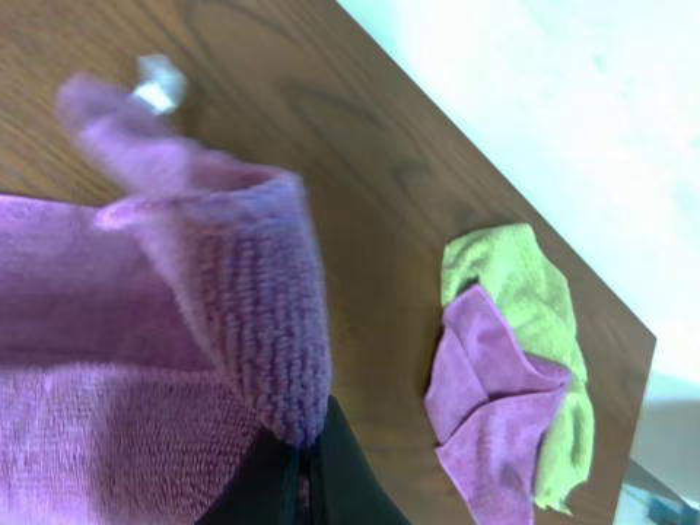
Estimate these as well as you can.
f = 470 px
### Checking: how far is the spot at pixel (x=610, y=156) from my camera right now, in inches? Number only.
20.5

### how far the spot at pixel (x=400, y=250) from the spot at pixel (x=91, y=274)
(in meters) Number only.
0.281

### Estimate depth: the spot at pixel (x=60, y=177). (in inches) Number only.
11.6

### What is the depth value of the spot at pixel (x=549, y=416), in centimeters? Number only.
51.1

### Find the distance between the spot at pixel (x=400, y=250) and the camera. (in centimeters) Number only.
47.2

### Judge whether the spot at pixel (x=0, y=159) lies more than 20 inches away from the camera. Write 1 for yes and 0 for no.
0

